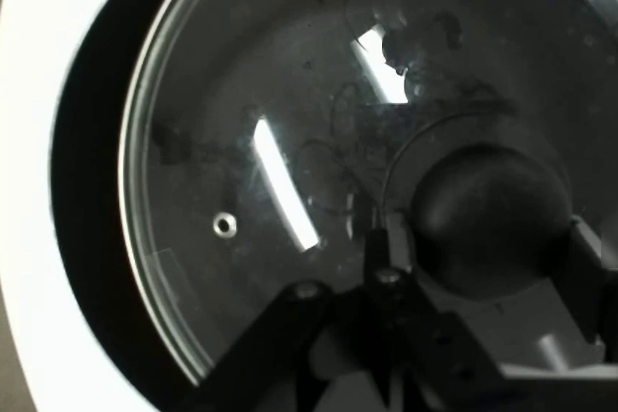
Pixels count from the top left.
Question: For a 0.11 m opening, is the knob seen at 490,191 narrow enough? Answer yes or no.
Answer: Yes.

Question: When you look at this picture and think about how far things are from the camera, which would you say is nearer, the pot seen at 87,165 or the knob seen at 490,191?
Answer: knob

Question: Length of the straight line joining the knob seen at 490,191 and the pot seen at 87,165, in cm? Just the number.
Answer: 16.4

